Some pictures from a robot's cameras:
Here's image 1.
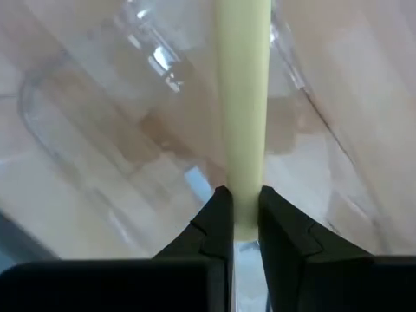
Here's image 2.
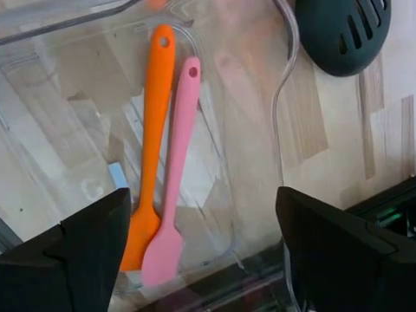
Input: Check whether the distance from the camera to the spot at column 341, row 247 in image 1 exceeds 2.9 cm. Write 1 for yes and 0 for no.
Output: 1
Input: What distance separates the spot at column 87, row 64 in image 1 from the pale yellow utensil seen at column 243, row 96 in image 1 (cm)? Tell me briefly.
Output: roughly 9.8 cm
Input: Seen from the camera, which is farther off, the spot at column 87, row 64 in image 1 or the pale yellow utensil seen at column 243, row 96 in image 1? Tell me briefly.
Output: The spot at column 87, row 64 in image 1 is more distant.
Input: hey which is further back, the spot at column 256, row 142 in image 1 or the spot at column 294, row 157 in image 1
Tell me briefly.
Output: The farther one is the spot at column 294, row 157 in image 1.
